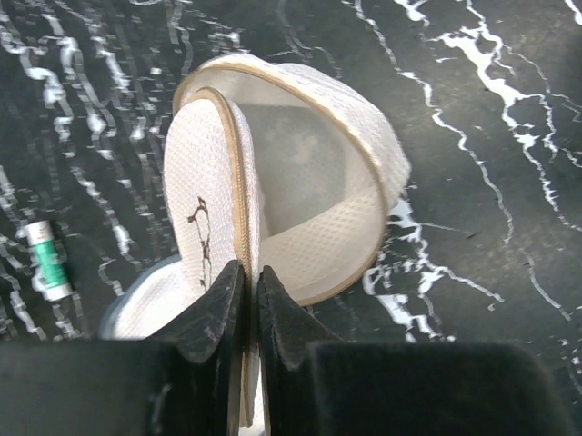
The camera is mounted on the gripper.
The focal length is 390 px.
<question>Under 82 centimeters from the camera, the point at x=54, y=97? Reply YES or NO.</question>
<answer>YES</answer>
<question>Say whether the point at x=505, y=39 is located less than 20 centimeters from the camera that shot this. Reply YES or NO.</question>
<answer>NO</answer>
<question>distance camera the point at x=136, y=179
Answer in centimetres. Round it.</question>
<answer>35</answer>
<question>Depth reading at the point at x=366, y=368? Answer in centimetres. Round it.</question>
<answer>3</answer>
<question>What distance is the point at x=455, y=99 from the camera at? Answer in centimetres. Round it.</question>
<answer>27</answer>
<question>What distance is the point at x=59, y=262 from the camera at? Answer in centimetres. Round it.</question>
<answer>38</answer>
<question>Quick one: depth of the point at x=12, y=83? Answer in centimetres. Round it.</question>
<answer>37</answer>
